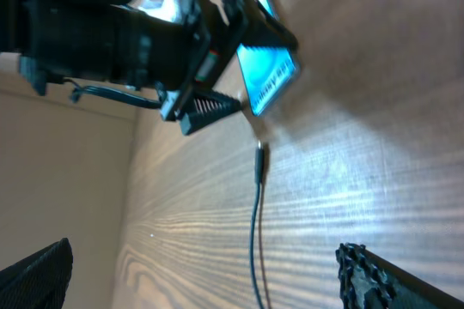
From the fingertips, how would one move along the gripper's axes to arrive at the phone? Round it. Spell it out.

right by six centimetres, up by four centimetres, forward by twenty-two centimetres

